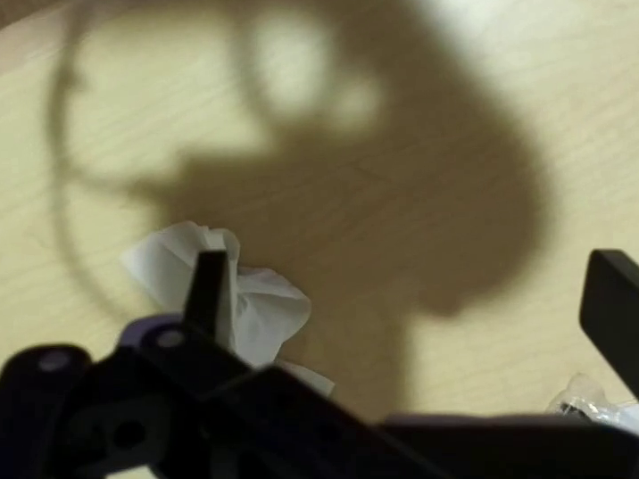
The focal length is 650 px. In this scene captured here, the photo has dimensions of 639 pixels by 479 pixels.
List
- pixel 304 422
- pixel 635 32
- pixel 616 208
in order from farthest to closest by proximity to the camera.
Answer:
pixel 616 208 → pixel 635 32 → pixel 304 422

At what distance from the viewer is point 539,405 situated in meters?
0.449

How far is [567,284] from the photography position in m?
0.424

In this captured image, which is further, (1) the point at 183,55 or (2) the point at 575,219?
(2) the point at 575,219

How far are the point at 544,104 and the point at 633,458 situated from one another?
1.083ft

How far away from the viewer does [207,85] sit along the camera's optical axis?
0.391 meters

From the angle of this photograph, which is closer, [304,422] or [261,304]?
[304,422]

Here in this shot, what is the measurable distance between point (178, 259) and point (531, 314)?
23.1 cm

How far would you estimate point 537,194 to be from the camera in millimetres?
407

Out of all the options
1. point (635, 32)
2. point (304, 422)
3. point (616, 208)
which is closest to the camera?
point (304, 422)

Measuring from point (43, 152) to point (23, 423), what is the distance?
350 millimetres

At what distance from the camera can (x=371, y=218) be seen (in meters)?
0.414

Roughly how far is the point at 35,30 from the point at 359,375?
302 millimetres

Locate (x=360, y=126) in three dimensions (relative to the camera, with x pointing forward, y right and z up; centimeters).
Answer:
(39.6, 2.4, 6.9)

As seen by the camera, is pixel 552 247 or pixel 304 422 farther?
pixel 552 247

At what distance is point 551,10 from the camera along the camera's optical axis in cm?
37.4

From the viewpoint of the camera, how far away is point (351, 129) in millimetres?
397

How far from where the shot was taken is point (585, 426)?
97 mm

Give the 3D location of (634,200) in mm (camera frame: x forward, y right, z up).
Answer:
(408, 191, 24)

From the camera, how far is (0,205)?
1.368 feet

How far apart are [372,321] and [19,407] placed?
350 mm

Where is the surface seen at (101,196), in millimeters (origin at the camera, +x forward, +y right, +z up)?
(413, -140, 28)

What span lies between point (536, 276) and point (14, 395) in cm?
37.3
